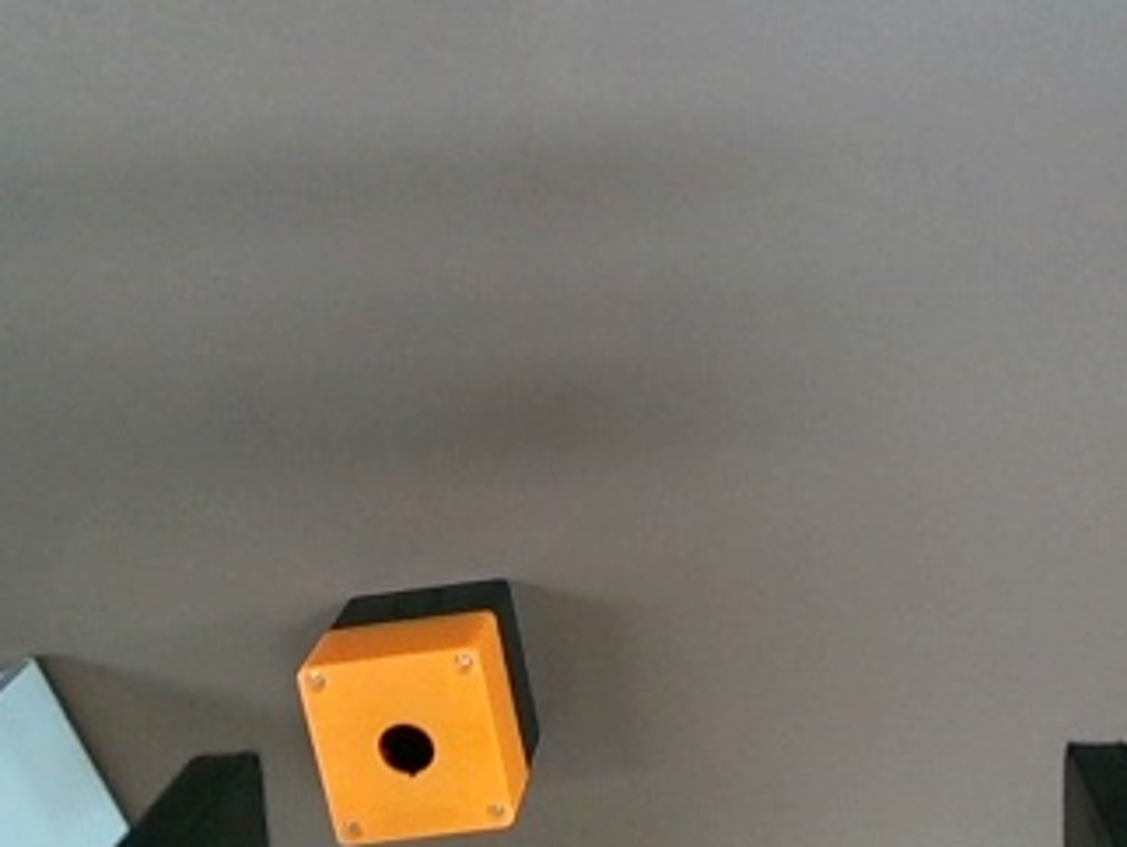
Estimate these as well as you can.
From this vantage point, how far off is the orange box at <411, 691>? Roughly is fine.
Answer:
0.52 m
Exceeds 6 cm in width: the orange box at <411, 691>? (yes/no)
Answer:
yes
